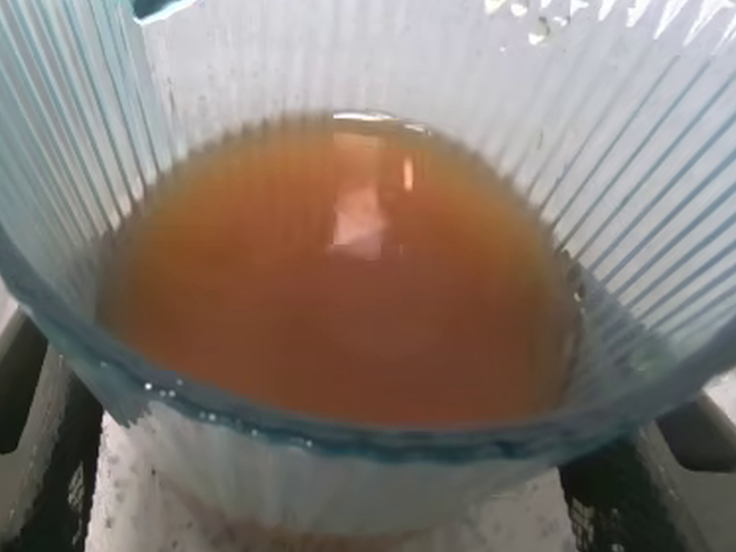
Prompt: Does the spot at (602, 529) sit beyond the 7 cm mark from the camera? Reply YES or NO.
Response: YES.

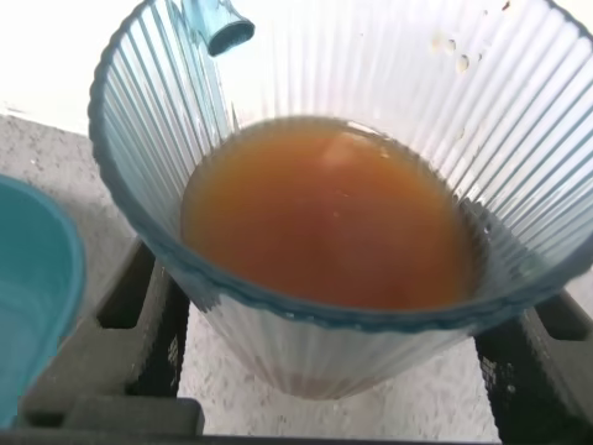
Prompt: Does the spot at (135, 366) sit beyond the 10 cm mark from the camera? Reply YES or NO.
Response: NO.

